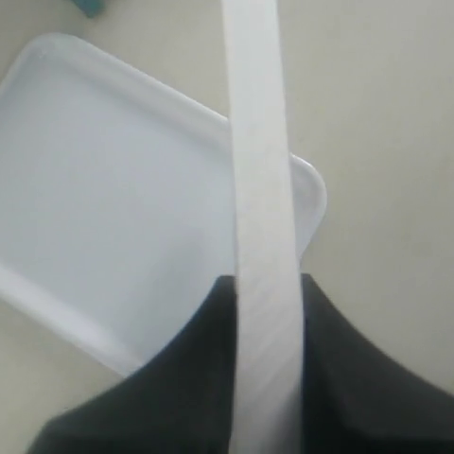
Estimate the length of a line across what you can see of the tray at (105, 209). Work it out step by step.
Real size ≈ 20.2 cm
Opposite edges: (31, 315), (172, 89)
Apparent size = √((172 − 31)² + (315 − 89)²) = 266 px
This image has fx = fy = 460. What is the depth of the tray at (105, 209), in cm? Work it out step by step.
Distance from the camera = focal length × real size ÷ apparent size = 460 × 20.2 ÷ 266 = 34.9 cm
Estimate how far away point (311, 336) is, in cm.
8.6
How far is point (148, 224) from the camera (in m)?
0.352
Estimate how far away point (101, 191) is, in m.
0.359
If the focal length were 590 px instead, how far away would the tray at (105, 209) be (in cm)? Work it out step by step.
Distance from the camera = focal length × real size ÷ apparent size = 590 × 20.2 ÷ 266 = 44.8 cm
